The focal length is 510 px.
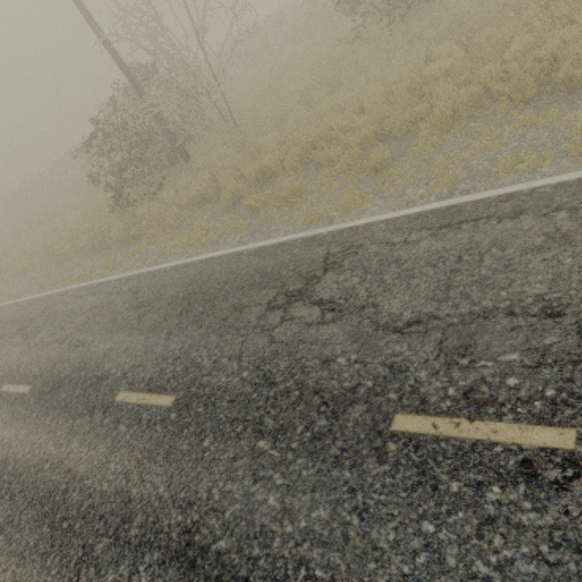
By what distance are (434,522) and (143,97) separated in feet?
48.9

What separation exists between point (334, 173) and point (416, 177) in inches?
88.0

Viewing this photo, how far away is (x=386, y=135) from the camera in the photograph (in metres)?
10.6

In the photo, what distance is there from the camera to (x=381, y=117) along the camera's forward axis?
36.1 feet

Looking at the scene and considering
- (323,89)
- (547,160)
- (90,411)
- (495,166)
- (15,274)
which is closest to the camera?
(547,160)

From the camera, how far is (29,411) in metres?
9.58

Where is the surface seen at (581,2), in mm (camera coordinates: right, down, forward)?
(5458, -5504, 9925)

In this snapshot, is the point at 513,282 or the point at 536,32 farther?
the point at 536,32

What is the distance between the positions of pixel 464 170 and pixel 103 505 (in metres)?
7.05

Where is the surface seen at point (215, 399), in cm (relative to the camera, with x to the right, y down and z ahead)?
(-102, 143, 672)

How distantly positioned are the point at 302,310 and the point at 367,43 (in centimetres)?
1168

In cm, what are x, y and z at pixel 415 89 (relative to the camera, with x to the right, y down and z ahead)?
(274, -455, 1148)

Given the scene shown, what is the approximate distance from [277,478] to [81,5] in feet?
50.8

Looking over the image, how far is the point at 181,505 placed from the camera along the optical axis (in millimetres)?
5707

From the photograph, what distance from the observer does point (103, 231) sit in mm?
17959

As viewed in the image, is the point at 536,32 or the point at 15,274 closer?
the point at 536,32

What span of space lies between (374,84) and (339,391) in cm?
875

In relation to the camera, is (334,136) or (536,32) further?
(334,136)

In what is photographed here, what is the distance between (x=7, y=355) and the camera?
12839 millimetres

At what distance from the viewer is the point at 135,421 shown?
737 cm

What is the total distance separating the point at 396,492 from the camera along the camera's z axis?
449cm

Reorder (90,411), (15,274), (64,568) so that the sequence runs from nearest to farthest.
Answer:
(64,568) < (90,411) < (15,274)

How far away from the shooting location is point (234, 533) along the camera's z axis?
5.06m
